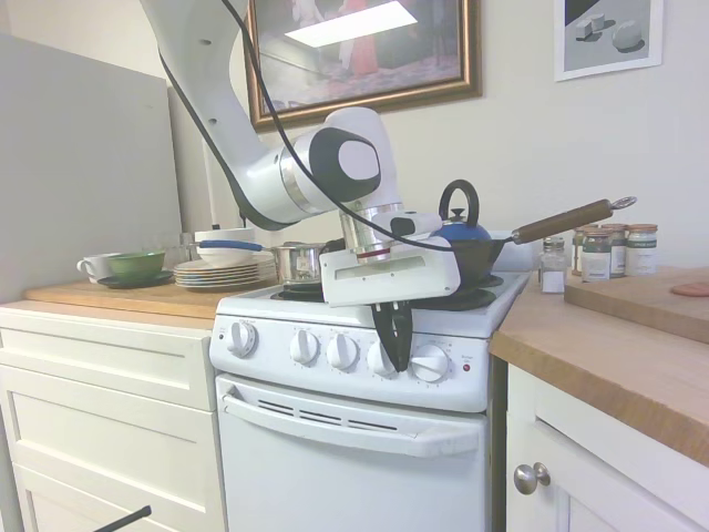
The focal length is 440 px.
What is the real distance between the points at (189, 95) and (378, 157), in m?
0.22
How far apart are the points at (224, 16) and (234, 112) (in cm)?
12.1
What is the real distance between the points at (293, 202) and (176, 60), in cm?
18.3
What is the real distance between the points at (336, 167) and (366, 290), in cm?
19.2
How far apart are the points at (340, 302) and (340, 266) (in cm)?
5.1
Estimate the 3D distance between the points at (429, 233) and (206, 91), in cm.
29.9
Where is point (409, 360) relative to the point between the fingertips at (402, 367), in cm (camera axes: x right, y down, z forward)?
0.9, -1.0, -0.4
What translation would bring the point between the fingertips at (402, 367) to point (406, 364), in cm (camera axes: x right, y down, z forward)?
0.3, -0.7, -1.2
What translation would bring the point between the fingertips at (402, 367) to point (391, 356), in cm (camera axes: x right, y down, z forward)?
-1.6, -1.6, -0.6
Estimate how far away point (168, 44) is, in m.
0.43
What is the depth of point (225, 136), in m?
0.51
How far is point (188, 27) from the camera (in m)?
0.41
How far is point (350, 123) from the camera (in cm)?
52.7
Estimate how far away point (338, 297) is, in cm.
62.5
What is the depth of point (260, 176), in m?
0.51
